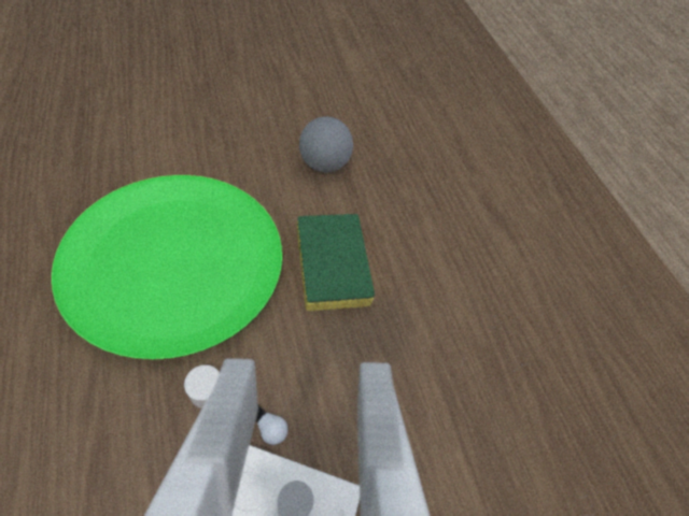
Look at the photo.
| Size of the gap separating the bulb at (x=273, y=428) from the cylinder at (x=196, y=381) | 0.030 m |
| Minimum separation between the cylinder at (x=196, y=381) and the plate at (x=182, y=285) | 0.017 m |
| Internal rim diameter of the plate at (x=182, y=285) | 0.219 m |
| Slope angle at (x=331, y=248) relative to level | 0 deg |
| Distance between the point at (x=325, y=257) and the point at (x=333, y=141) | 0.145 m |
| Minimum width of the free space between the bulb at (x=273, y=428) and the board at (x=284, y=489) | 0.007 m |
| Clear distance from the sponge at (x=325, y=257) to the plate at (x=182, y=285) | 0.020 m |
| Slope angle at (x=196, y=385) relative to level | 0 deg |
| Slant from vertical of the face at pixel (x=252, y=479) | 89 deg |
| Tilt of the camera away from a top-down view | 34 deg |
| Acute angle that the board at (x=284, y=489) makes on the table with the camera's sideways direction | 17 deg |
